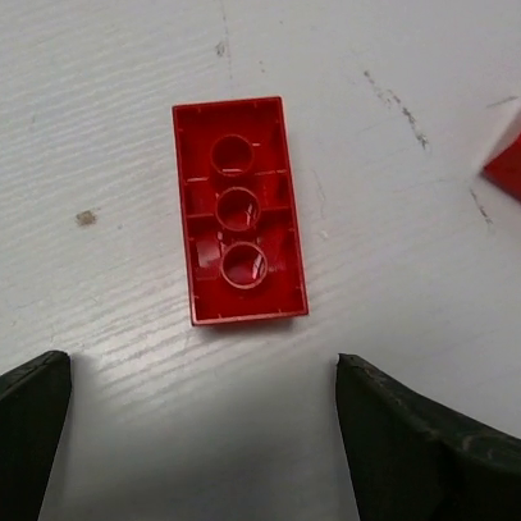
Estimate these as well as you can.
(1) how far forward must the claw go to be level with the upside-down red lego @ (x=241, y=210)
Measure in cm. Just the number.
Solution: 3.3
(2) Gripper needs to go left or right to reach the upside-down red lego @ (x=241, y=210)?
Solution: right
